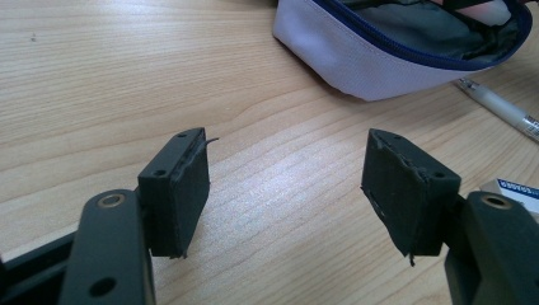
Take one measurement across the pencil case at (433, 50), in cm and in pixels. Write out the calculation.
True span ≈ 16.6 cm
Edge pixels: (291, 50), (516, 50)
Apparent span = 516 − 291 = 225 px
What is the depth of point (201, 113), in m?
0.148
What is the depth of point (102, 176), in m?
0.117
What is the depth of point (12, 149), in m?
0.114
